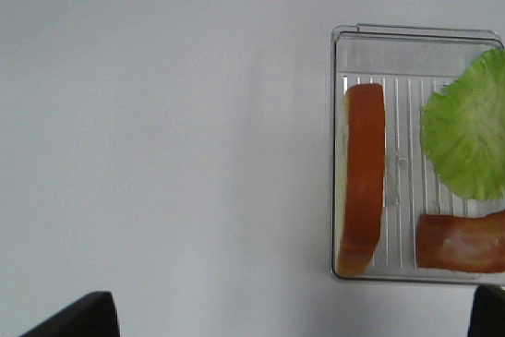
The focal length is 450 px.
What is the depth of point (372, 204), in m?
0.242
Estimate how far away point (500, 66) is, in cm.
34.5
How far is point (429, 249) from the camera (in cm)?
35.6
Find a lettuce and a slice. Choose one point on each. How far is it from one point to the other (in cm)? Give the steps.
Lettuce: pixel (483, 124), depth ≈ 36.1 cm
Slice: pixel (362, 122), depth ≈ 24.8 cm
Difference across the image ≈ 11.3 cm
Depth difference = 36.1 - 24.8 = 11.3 cm
Straight-line distance = √(difference across the image² + depth difference²) = √(11.3² + 11.3²) = 16.0 cm
